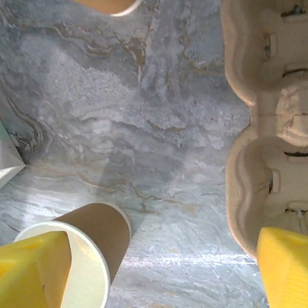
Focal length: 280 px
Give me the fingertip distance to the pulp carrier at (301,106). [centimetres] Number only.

13.3

